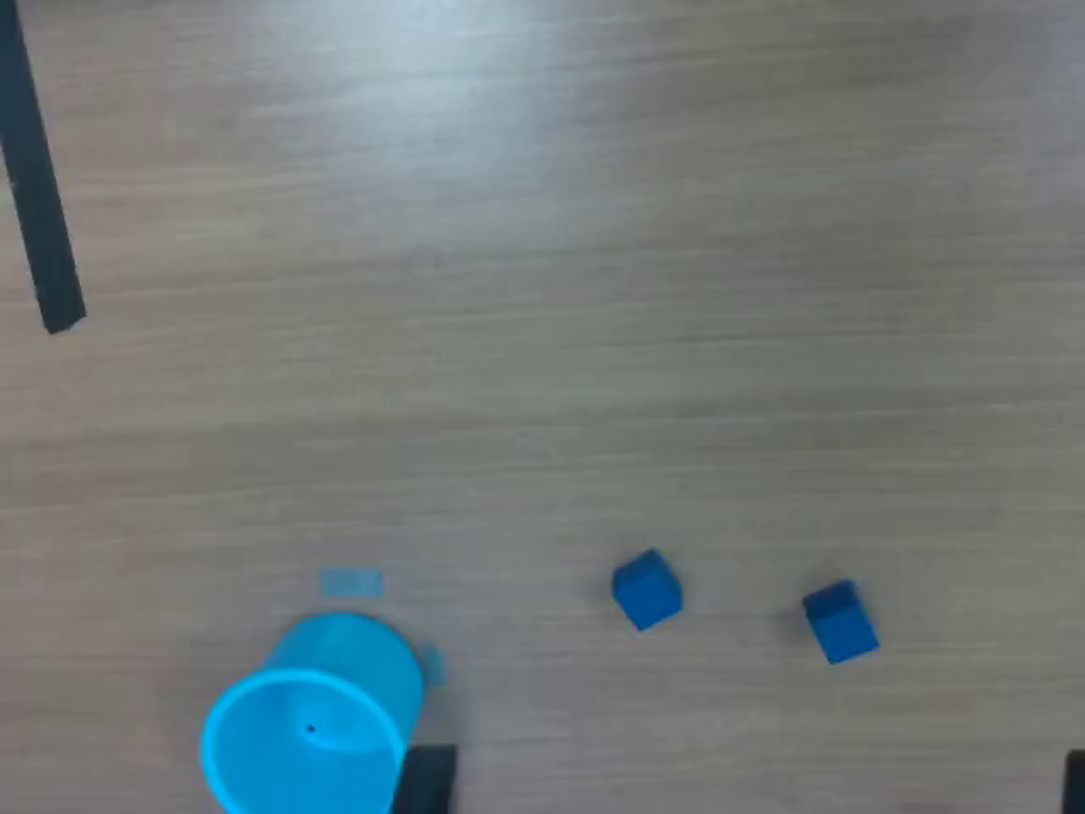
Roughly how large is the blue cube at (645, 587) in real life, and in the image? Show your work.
Real size: about 3.2 cm
Edge pixels: (630, 562), (664, 619)
Size in pixels = sqrt((664 - 630)^2 + (619 - 562)^2) = 66 px
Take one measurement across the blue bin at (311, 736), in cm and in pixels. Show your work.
Real size: about 9.6 cm
Edge pixels: (211, 713), (417, 713)
Size in pixels = 417 - 211 = 206 px
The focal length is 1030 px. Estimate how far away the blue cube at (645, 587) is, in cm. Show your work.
Depth = focal length * real size / size in pixels = 1030 * 3.2 / 66 = 49.9 cm
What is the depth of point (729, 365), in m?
0.487
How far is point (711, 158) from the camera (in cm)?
46.0
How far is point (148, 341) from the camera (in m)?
0.512
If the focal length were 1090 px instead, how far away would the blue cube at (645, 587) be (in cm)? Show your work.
Depth = focal length * real size / size in pixels = 1090 * 3.2 / 66 = 52.8 cm
